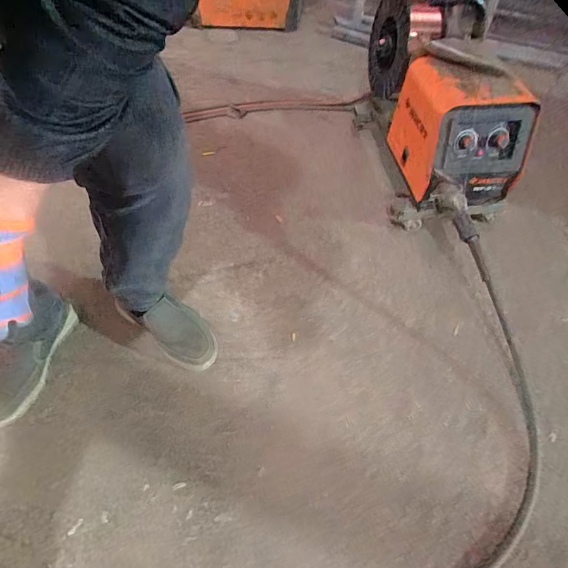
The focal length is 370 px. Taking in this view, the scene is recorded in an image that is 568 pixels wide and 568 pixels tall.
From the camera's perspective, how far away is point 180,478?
2.092 feet

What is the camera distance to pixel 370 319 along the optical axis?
81.9cm

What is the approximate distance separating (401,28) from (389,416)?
0.899m

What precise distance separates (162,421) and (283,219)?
56.5cm

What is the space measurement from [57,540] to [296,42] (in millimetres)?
1790

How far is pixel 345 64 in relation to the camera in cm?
142.1

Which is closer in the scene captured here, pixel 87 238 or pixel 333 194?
pixel 87 238

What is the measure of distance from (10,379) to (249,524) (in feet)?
1.639

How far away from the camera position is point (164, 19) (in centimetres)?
31.5

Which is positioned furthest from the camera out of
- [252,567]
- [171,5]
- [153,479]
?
[153,479]

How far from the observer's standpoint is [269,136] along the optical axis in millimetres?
1191

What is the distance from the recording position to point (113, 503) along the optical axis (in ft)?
2.030

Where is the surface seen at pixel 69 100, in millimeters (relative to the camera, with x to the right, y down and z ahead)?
(-180, -155, 313)

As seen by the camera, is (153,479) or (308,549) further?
(153,479)

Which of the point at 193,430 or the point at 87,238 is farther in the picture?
the point at 87,238

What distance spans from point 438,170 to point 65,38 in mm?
705

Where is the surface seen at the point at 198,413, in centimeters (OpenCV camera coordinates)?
(-16.2, 24.4, 70.2)

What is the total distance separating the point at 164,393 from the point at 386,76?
919mm

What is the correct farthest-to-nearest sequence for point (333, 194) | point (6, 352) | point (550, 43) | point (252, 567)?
1. point (550, 43)
2. point (333, 194)
3. point (6, 352)
4. point (252, 567)

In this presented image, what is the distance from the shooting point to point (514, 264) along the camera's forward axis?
0.933 metres

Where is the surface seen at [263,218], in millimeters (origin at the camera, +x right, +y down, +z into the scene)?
(-55, -174, 988)

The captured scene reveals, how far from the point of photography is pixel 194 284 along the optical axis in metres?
0.864

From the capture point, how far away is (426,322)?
82.4 centimetres
